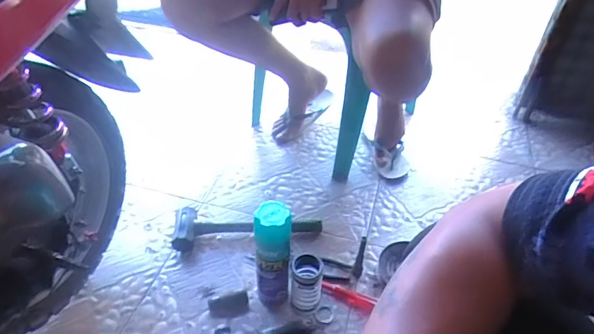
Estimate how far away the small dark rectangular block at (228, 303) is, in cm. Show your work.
Edges: (208, 308), (248, 301)
Real span parallel to the image plane ≈ 8.1 cm
Apparent span = √((248 - 208)² + (308 - 301)²) = 41 px
Focal length ≈ 420 px
Distance from the camera = focal length × real span / apparent span = 420 × 8.1 / 41 = 83.0 cm
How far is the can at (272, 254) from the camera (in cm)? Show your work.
Edges: (272, 200), (272, 307)
Real span parallel to the image plane ≈ 20.0 cm
Apparent span = 307 - 200 = 107 px
Distance from the camera = focal length × real span / apparent span = 420 × 20.0 / 107 = 78.5 cm
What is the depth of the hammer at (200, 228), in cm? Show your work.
Edges: (174, 229), (321, 228)
Real span parallel to the image plane ≈ 33.9 cm
Apparent span = √((321 - 174)² + (229 - 228)²) = 147 px
Distance from the camera = focal length × real span / apparent span = 420 × 33.9 / 147 = 96.9 cm
